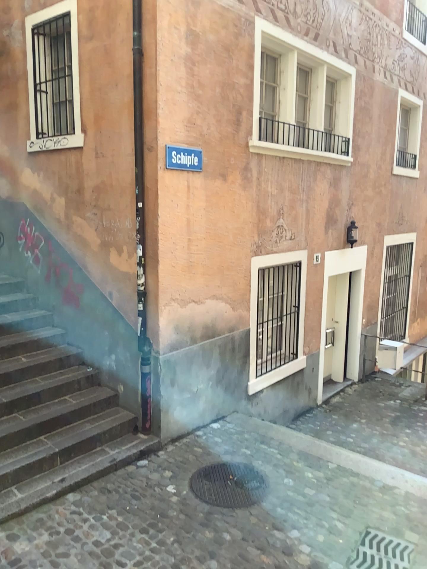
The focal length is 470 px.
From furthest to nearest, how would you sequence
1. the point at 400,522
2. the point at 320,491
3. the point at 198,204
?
the point at 198,204
the point at 320,491
the point at 400,522

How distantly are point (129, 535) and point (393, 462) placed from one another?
8.60ft

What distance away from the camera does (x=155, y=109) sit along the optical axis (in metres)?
4.27

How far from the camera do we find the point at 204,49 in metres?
4.59

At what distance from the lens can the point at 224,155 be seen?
16.3 ft

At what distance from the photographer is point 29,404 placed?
179 inches

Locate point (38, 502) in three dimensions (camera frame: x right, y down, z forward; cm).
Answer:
(-141, 176, 378)

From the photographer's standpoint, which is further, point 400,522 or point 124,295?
point 124,295

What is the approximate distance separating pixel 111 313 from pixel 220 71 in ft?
8.93

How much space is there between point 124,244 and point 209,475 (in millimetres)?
2332

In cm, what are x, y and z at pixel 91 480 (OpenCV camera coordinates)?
(-108, 173, 414)

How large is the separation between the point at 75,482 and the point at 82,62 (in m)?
3.97

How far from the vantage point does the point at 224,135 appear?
16.2ft

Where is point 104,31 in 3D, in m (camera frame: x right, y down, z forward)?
(-1.06, -2.43, 4.55)

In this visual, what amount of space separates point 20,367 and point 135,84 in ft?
10.0

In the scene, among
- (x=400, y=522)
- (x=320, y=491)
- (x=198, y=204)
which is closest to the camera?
(x=400, y=522)

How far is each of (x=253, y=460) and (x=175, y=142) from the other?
10.4 feet

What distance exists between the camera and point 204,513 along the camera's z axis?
375 centimetres

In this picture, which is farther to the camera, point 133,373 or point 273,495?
point 133,373

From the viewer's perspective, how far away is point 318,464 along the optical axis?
4.51 m

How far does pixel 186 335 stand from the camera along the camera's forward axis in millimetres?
4945

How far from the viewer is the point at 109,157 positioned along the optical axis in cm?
468
